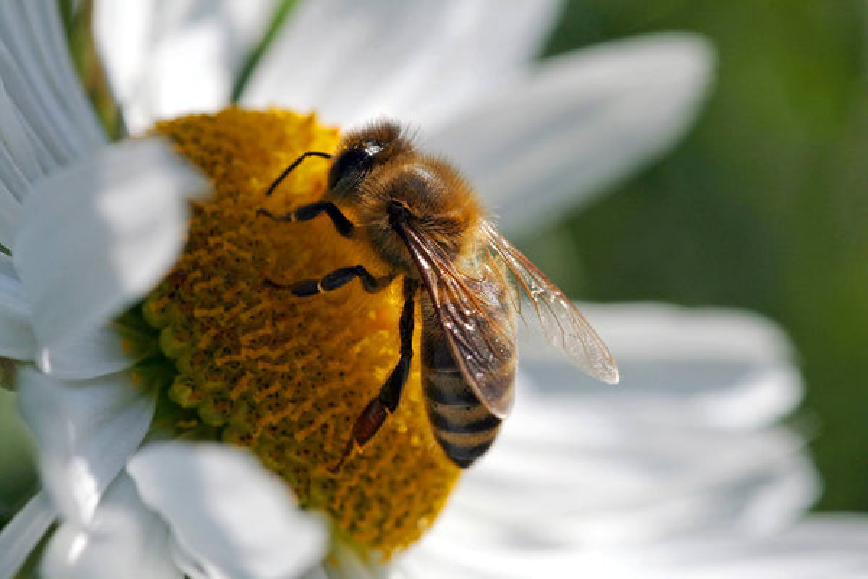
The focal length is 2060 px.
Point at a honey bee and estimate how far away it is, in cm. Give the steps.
Position in the image: (450, 284)
Opposite edges: (349, 133), (511, 406)
Size in the image = √((511 - 349)² + (406 - 133)²) = 317 px
Physical size ≈ 1.2 cm
Depth = focal length × physical size / size in the image = 2060 × 1.2 / 317 = 7.8 cm
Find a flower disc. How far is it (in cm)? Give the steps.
Position in the image: (291, 337)
Opposite edges: (196, 116), (386, 555)
Size in the image = √((386 - 196)² + (555 - 116)²) = 478 px
Physical size ≈ 1.7 cm
Depth = focal length × physical size / size in the image = 2060 × 1.7 / 478 = 7.3 cm
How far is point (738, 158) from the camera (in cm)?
10.3
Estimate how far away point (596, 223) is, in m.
0.102
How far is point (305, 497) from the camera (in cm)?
7.5
